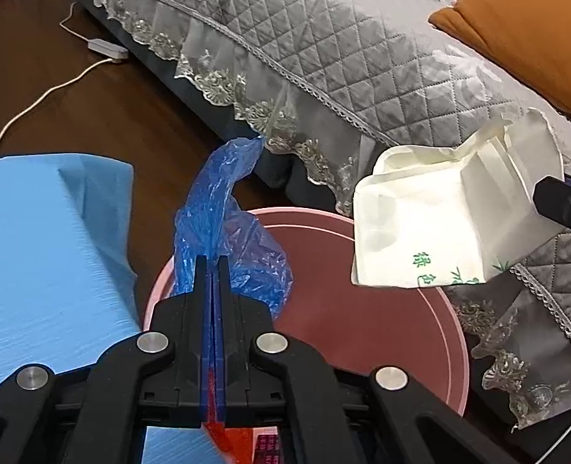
Estimate the extra distance from the camera to the spot at pixel <305, 139> compared with the spot at pixel <217, 374>. Tell me briefly.
51 centimeters more distance.
Depth-wise, the spot at pixel <503, 246> or the spot at pixel <33, 175>: which comes first? Tell me briefly.
Pretty sure it's the spot at pixel <503, 246>.
Compare the depth of the spot at pixel <177, 393> and the spot at pixel <499, 319>; which is closer to the camera? Tell me briefly.
Looks like the spot at pixel <177, 393>.
What is the depth value of the spot at pixel <32, 243>? Tell me briefly.
Roughly 20 centimeters from the viewpoint.
Please determine how far apart the spot at pixel <305, 139> and the spot at pixel <32, 243> are. Tell me briefly.
46 centimeters
What is the direct line distance between the spot at pixel <217, 374> and the spot at pixel <499, 319>? Tell me briefly.
It's about 47 centimeters.
